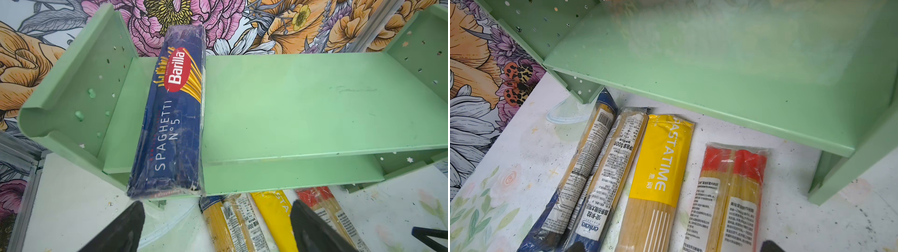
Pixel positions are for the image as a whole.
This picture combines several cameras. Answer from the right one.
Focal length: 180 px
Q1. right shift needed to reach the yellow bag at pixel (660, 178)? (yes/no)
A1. no

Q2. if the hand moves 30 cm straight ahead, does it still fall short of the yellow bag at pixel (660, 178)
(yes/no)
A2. no

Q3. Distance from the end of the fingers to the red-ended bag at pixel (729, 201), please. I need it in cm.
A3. 14.0 cm

